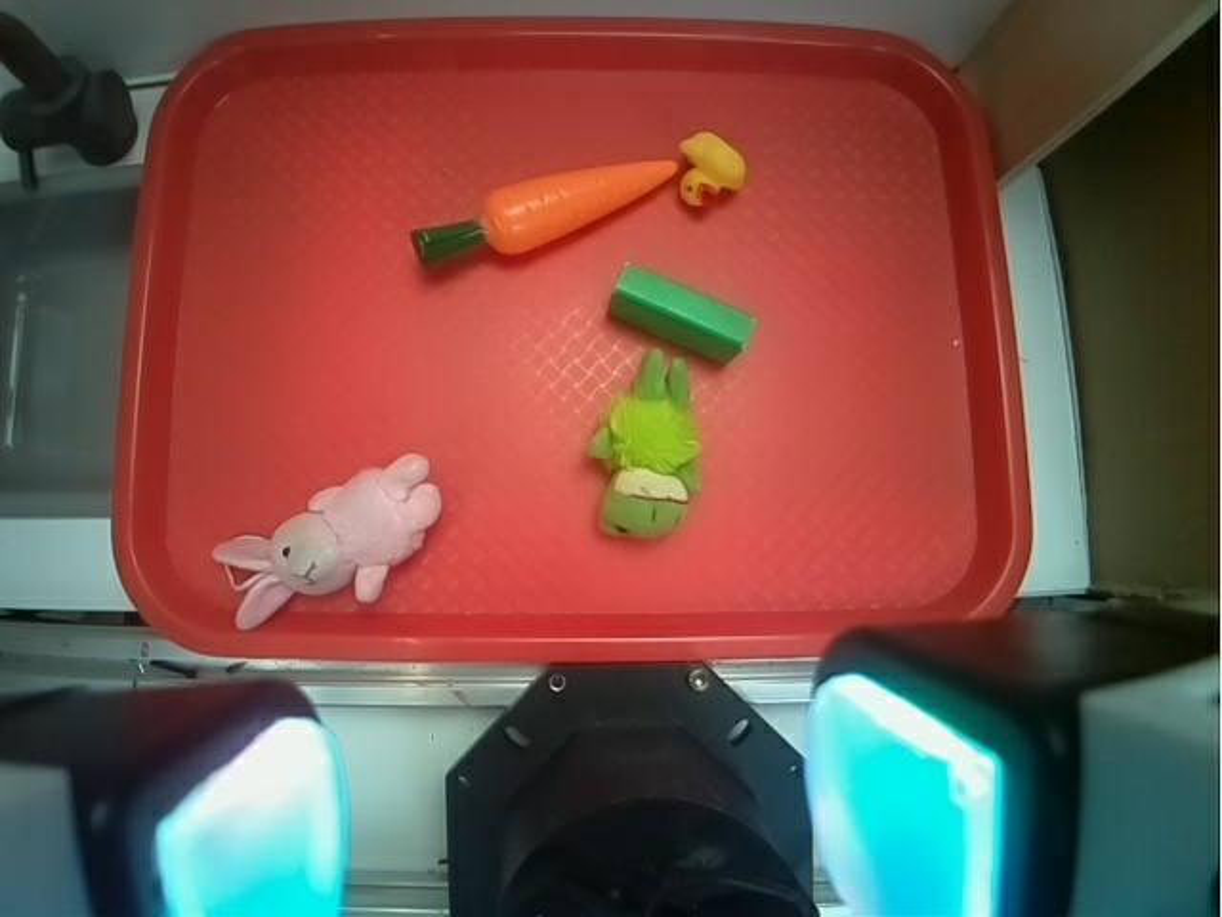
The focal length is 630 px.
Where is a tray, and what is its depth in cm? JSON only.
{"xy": [172, 574], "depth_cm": 27.3}
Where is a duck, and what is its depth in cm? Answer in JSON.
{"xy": [713, 165], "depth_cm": 28.4}
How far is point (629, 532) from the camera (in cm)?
26.0
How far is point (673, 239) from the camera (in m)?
0.297
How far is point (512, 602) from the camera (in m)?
0.279
